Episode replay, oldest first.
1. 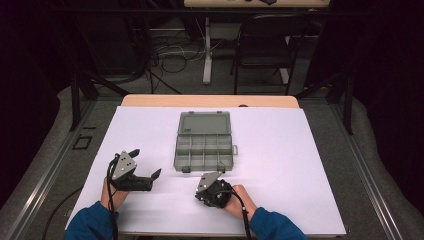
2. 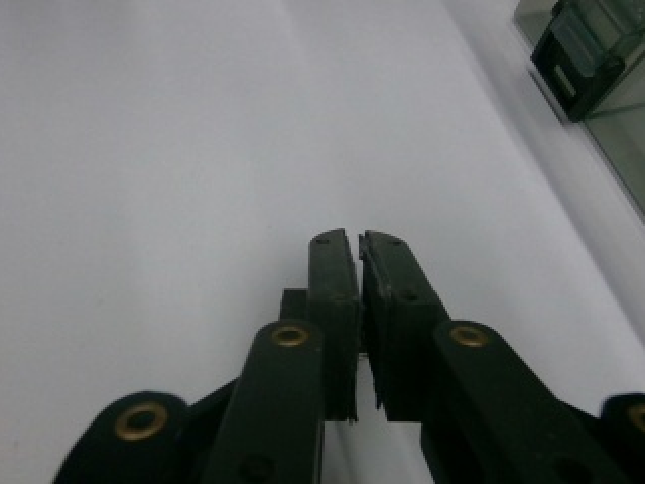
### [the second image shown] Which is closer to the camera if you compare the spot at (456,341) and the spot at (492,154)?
The spot at (456,341).

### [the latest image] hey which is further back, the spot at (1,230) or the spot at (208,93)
The spot at (208,93).

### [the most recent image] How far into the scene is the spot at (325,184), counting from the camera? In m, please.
0.127 m.

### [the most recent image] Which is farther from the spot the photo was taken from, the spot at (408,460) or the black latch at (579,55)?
The black latch at (579,55).

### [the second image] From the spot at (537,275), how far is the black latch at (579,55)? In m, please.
0.063 m.

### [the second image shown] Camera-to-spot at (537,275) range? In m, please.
0.120 m.

